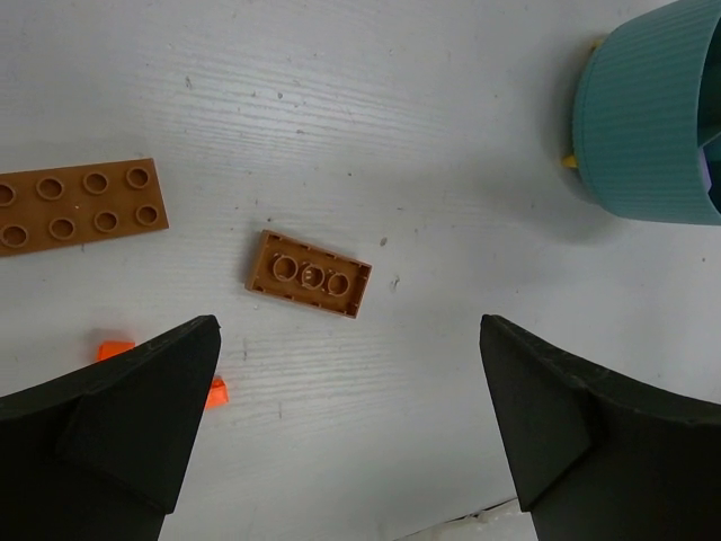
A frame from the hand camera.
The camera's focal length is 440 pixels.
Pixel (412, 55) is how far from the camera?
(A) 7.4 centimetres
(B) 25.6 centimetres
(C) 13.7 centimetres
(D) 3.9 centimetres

B

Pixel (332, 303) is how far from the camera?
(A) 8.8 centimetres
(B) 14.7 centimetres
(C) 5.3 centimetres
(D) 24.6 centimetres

D

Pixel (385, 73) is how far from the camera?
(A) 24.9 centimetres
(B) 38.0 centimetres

A

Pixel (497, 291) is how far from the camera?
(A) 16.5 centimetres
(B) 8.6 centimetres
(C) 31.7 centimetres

C

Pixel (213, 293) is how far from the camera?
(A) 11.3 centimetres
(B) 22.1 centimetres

B

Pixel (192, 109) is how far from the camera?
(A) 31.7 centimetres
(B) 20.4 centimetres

B

